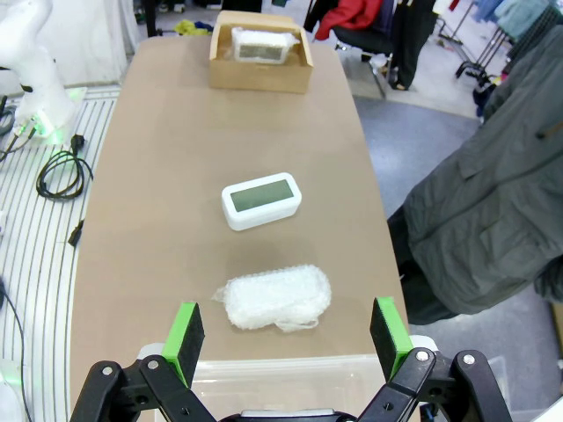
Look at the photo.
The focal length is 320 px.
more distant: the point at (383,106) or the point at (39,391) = the point at (383,106)
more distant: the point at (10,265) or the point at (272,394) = the point at (10,265)
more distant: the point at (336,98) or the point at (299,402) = the point at (336,98)
